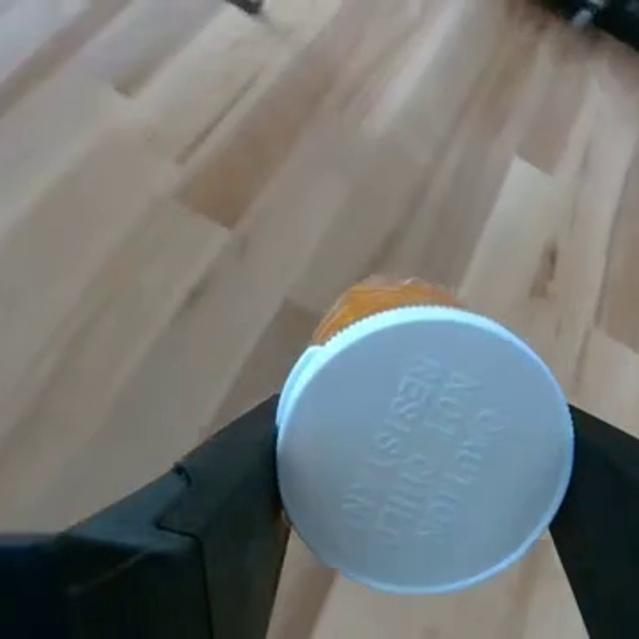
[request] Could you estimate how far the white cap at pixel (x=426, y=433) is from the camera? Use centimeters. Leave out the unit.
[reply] 8.4
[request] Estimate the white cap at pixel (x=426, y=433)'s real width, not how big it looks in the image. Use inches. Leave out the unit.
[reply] 1.8
